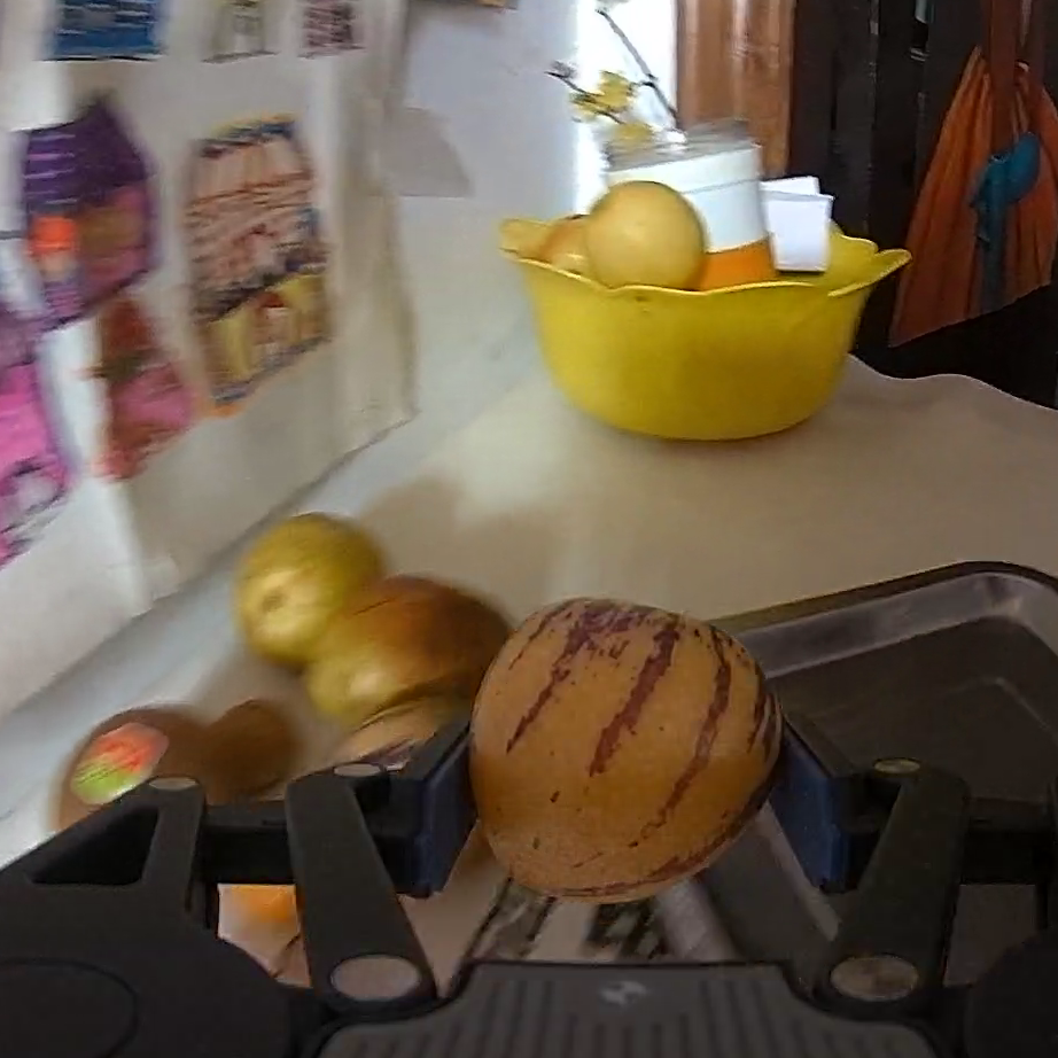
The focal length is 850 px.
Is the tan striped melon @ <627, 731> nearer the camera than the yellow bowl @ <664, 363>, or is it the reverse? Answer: tan striped melon
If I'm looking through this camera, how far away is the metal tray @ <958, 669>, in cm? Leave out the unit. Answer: 29.0
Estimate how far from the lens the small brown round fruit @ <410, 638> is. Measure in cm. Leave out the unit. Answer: 23.6
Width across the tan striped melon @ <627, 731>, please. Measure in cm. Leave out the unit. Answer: 4.6
